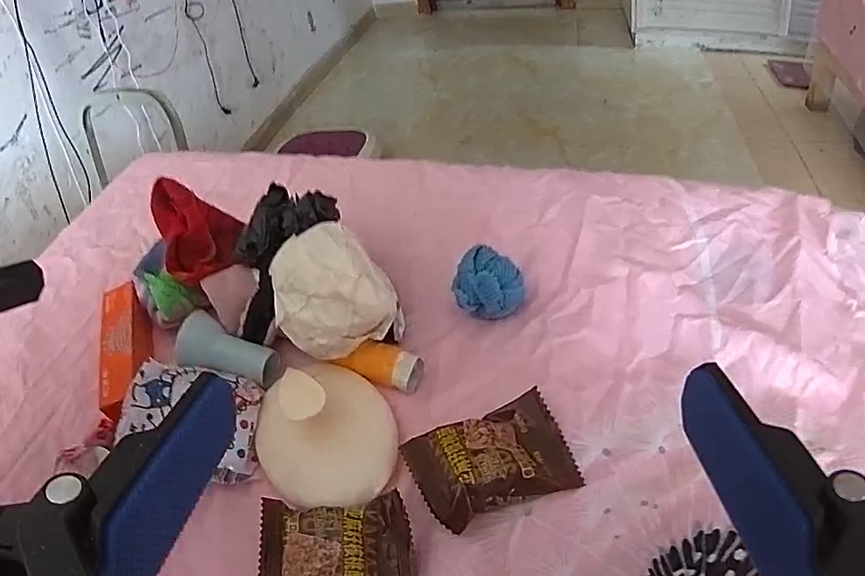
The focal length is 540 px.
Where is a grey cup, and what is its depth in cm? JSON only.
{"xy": [228, 348], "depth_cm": 23.7}
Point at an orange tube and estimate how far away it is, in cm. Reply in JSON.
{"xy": [386, 364], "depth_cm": 23.1}
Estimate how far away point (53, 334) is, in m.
0.280
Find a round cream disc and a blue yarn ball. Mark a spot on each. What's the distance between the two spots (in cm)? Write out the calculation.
Round cream disc: pixel (329, 443), depth ~ 20.6 cm
Blue yarn ball: pixel (488, 283), depth ~ 24.4 cm
Offset across the image ~ 9.3 cm
Depth offset = 24.4 - 20.6 = 3.8 cm
Distance = sqrt(offset across the image**2 + depth offset**2) = sqrt(9.3**2 + 3.8**2) = 10.0 cm
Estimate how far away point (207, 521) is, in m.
0.185
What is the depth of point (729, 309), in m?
0.230
